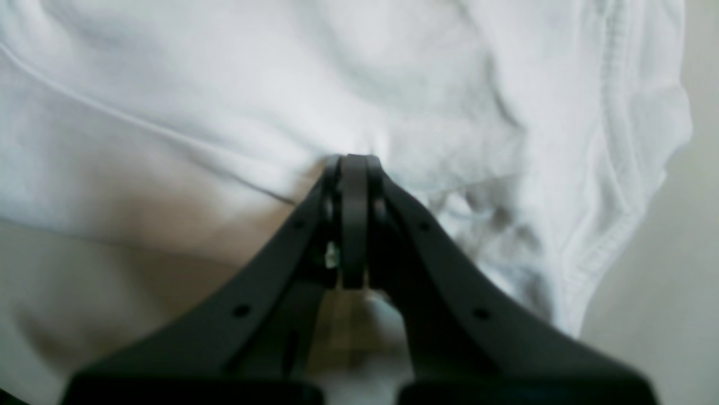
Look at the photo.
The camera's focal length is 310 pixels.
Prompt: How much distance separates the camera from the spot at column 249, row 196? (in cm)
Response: 12 cm

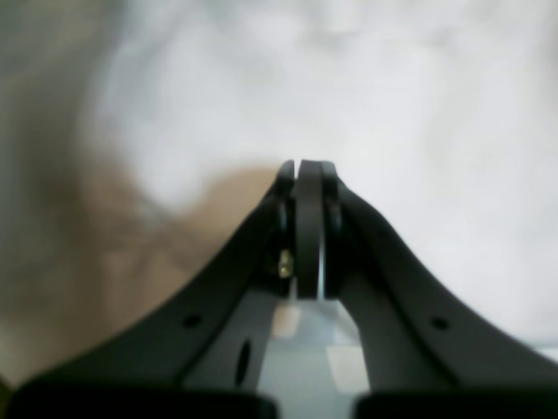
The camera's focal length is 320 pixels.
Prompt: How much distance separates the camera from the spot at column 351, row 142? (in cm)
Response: 18 cm

